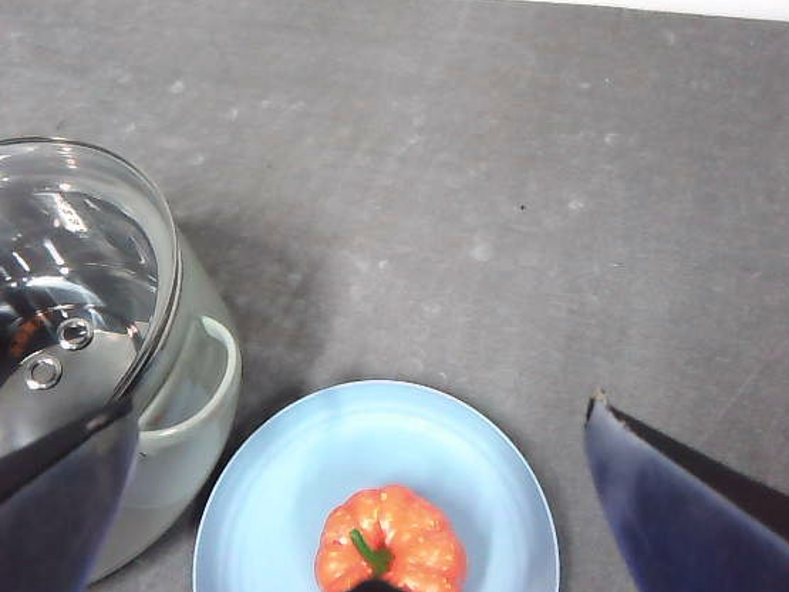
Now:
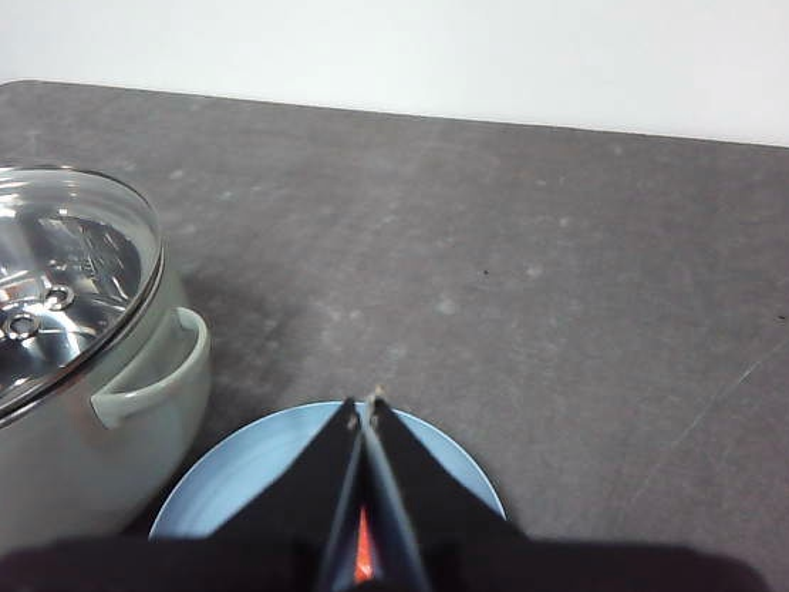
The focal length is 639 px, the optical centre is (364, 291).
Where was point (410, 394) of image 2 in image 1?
[445, 360]
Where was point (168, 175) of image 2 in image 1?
[167, 89]
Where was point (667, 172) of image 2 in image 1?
[727, 68]
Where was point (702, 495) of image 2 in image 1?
[747, 470]
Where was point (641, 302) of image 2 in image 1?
[693, 242]
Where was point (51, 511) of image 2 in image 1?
hidden
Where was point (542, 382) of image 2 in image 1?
[584, 342]
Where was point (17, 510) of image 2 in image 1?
hidden
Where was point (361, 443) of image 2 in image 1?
on the gripper
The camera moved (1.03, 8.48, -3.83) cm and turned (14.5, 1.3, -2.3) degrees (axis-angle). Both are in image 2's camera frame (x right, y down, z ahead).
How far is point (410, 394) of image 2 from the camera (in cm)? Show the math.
In image 1: (445, 360)
Lens distortion: small
With the camera's turn undone = (445, 360) rotated by (-14.5, -1.3, 2.3) degrees = (428, 535)
Parallax in y = 535 - 394 = 141 px
Pixels from centre = 535 - 291 = 244 px
Depth = (focal length * move down - pixels from centre * move ahead) / parallax = (639 * 8.48 - 244 * (-3.83)) / 141 = (5418.72 - (-934.52)) / 141 = 6353.24 / 141 = 45.1 cm
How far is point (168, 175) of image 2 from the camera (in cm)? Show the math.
In image 1: (167, 89)
Lens distortion: small
With the camera's turn undone = (167, 89) rotated by (-14.5, -1.3, 2.3) degrees = (165, 249)
Parallax in y = 249 - 175 = 74 px
Pixels from centre = 249 - 291 = -42 px
Depth = (focal length * move down - pixels from centre * move ahead) / parallax = (639 * 8.48 - (-42) * (-3.83)) / 74 = (5418.72 - 160.86) / 74 = 5257.86 / 74 = 71.1 cm
